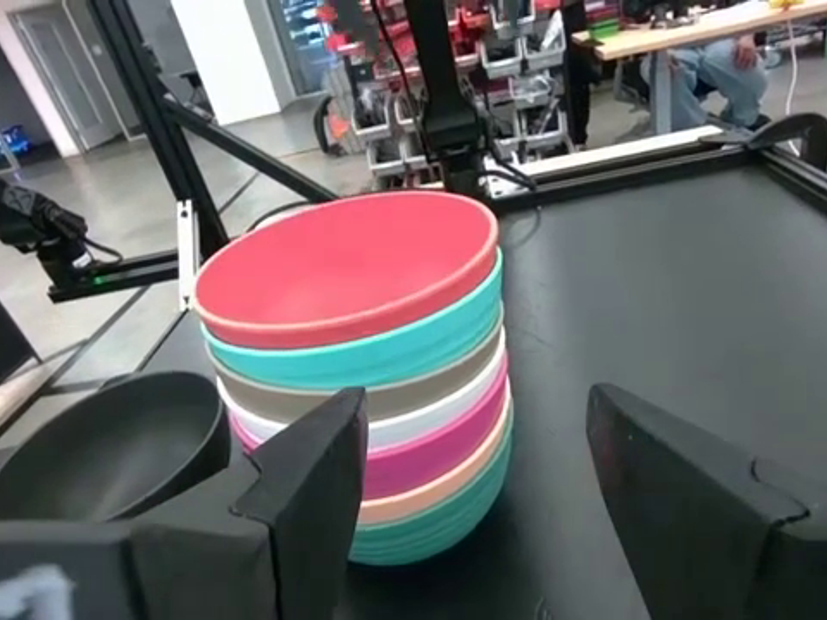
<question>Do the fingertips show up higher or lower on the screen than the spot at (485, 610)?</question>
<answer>higher</answer>
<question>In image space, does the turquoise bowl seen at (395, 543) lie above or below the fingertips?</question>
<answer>below</answer>
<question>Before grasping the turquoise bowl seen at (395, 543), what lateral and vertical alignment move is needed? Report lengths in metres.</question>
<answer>left 0.025 m, down 0.146 m</answer>
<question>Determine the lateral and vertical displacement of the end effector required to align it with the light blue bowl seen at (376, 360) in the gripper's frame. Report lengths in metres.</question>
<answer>left 0.030 m, down 0.040 m</answer>
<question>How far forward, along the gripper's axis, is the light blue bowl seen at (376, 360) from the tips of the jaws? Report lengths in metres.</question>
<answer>0.105 m</answer>
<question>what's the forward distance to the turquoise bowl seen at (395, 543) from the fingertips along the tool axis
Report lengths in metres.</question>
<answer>0.118 m</answer>
